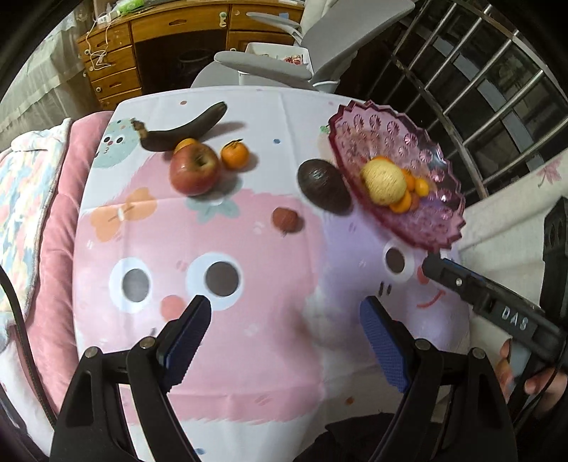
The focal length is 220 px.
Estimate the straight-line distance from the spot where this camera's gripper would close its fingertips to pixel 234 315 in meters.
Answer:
0.125

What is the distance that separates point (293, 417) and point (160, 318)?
0.200 m

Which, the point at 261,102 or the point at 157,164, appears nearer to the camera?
the point at 157,164

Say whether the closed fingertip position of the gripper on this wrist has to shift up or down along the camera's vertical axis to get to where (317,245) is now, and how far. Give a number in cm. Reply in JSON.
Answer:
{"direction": "up", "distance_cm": 3.0}

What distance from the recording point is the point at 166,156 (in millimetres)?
272

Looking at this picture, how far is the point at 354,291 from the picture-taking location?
26.8 centimetres

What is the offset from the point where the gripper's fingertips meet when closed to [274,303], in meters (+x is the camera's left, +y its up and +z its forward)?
(0.010, -0.037, 0.114)

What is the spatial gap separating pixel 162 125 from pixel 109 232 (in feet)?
0.637

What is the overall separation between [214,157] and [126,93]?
4.110 feet

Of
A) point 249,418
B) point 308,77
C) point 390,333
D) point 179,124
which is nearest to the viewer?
point 390,333

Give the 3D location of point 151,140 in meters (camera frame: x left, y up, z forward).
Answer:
(0.167, 0.128, 0.220)

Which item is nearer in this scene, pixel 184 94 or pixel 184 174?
pixel 184 174

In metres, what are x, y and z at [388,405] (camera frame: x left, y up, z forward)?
(-0.156, -0.243, 0.227)

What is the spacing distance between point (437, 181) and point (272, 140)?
30.8 centimetres

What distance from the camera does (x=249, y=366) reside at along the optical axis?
0.711 feet

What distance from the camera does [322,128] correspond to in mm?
346

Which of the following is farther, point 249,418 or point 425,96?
point 425,96

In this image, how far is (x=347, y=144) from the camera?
11.78 inches

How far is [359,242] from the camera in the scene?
291 mm

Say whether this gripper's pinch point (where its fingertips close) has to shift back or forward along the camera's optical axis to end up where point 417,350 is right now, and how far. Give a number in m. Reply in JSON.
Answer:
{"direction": "back", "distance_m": 0.063}

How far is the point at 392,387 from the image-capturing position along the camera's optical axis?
0.237 metres

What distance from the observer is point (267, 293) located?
24.7 centimetres

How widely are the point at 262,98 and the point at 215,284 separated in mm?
333

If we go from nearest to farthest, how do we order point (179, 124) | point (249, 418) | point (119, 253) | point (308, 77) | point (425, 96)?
point (249, 418) < point (119, 253) < point (179, 124) < point (308, 77) < point (425, 96)

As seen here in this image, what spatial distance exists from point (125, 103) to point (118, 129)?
83 millimetres

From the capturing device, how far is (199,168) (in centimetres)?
22.2

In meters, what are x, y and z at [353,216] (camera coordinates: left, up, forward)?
(-0.100, 0.035, 0.302)
